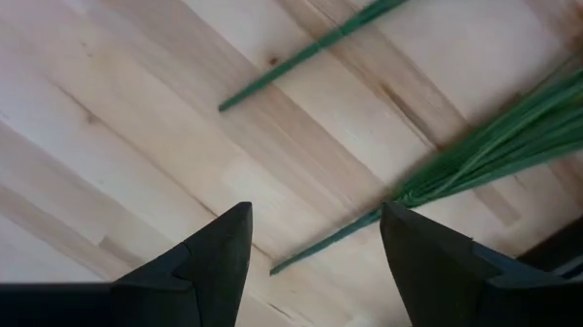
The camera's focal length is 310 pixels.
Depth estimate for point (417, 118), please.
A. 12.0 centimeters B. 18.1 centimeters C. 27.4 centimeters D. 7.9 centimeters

B. 18.1 centimeters

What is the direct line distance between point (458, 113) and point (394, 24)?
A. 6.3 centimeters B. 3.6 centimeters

A. 6.3 centimeters

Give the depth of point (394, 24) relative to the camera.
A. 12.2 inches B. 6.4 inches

B. 6.4 inches

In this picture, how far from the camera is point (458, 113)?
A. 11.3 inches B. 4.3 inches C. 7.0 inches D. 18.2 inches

C. 7.0 inches

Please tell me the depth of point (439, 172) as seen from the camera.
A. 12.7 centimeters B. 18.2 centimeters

B. 18.2 centimeters

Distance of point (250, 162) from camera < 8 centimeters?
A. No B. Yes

A. No

